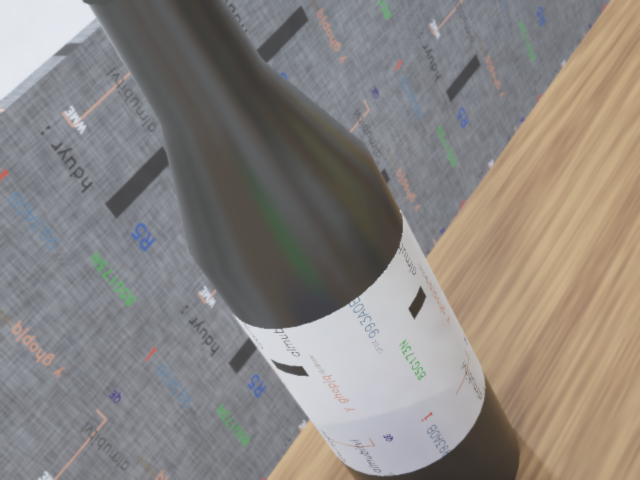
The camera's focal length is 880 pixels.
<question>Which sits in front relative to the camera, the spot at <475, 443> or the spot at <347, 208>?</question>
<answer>the spot at <347, 208></answer>
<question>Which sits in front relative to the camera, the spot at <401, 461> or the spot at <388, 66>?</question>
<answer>the spot at <401, 461></answer>
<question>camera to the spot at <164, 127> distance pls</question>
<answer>22.9 centimeters</answer>
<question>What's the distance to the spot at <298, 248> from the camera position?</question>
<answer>23.0 centimeters</answer>
